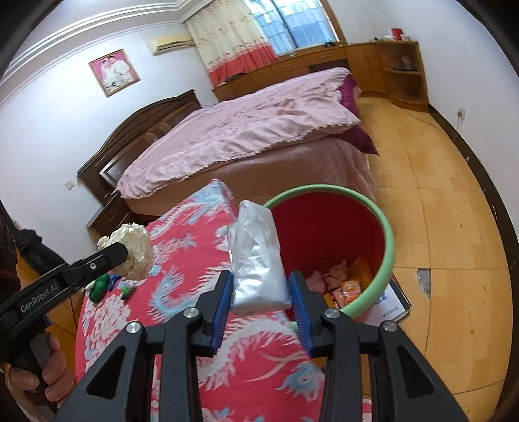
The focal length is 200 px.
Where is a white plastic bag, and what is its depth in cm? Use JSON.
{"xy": [256, 267], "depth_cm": 11.0}
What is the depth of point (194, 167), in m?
0.944
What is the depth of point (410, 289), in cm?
56.2
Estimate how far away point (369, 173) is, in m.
0.647
